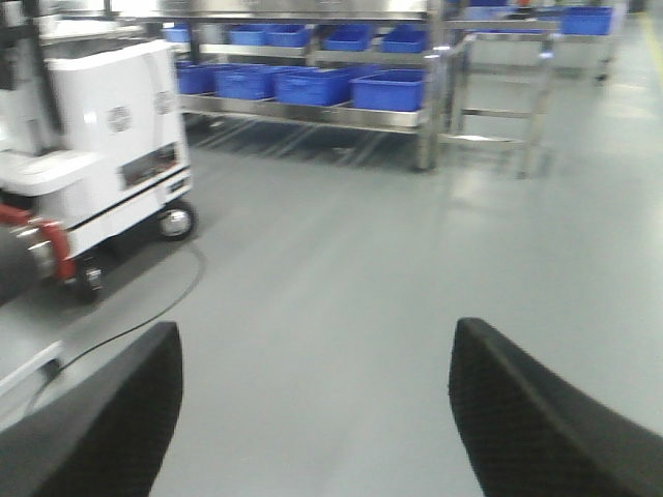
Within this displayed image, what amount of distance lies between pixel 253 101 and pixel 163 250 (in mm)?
1151

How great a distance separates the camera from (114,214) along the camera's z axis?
1889 mm

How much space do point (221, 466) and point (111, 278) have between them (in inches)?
41.25

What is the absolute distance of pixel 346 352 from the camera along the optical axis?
1.599m

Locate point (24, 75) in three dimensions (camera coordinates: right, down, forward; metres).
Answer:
(-0.929, -0.474, 1.601)

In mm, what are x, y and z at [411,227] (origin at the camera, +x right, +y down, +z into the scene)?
(399, 1, 2290)

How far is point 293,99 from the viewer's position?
287.5cm

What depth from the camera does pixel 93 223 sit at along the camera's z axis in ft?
5.948

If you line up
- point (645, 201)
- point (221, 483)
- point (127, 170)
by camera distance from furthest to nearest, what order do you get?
point (645, 201) > point (127, 170) > point (221, 483)

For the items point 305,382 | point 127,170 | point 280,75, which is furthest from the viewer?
point 280,75

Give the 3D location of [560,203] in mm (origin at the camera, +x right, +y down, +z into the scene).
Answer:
(1122, -112, 2432)

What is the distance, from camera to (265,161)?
3.124 meters

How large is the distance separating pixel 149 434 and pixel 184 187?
7.148ft

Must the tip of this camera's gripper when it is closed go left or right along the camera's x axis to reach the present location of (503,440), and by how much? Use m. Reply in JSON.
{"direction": "right", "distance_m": 0.033}

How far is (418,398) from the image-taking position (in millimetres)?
1431

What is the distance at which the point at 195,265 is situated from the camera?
209.8 centimetres

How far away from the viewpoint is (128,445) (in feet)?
0.292

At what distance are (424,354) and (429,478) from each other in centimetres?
41.8

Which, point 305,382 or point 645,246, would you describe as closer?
point 305,382

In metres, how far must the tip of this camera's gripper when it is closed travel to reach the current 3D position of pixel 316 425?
1.339

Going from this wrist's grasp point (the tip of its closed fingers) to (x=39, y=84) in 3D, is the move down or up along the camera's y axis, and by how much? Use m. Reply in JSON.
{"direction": "up", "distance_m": 0.483}

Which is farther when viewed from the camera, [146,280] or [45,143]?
[146,280]

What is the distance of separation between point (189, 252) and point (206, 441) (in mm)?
1005

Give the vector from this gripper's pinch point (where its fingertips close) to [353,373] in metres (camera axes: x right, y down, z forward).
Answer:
(0.092, 0.404, 1.400)

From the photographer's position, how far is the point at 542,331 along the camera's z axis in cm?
164.7

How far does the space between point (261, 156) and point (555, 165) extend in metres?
1.700

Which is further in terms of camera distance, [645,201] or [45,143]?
[645,201]
